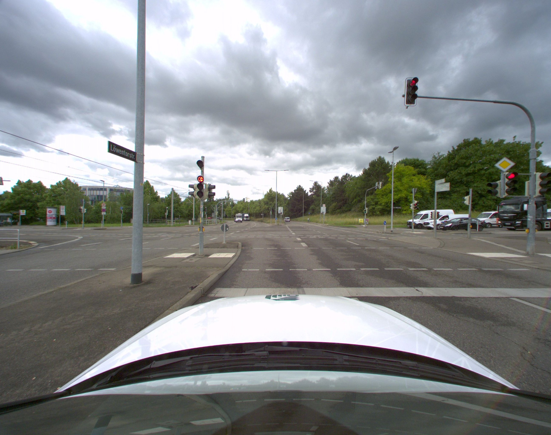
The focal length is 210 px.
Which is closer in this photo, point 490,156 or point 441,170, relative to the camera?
point 490,156

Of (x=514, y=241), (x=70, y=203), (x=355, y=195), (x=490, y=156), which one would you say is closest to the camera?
(x=514, y=241)

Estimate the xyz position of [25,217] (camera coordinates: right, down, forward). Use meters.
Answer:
(-64.05, 0.29, 51.98)

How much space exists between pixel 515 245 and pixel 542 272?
22.3ft

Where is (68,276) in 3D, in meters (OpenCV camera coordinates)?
(-5.58, 1.58, 5.46)

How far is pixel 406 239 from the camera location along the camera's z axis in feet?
44.7

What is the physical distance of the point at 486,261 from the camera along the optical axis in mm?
6868

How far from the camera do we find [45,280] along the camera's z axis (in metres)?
5.12

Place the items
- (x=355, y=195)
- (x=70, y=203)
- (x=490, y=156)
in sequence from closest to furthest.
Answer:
(x=490, y=156), (x=70, y=203), (x=355, y=195)

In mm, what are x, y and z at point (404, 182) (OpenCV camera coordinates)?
(27074, -7093, 44554)

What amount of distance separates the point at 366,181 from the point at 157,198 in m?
60.6

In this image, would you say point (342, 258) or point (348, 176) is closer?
point (342, 258)

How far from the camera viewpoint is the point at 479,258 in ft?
24.3

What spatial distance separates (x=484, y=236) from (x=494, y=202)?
37.6m

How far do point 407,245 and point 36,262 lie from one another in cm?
1584

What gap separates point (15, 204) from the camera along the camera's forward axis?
51107 millimetres

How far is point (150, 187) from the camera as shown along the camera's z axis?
63541 millimetres

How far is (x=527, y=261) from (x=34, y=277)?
14.6m

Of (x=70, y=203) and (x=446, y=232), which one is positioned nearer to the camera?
(x=446, y=232)

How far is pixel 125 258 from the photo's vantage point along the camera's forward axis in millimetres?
7944

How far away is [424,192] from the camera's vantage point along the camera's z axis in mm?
46427

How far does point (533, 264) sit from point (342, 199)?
215ft

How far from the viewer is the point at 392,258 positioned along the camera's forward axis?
7.44m
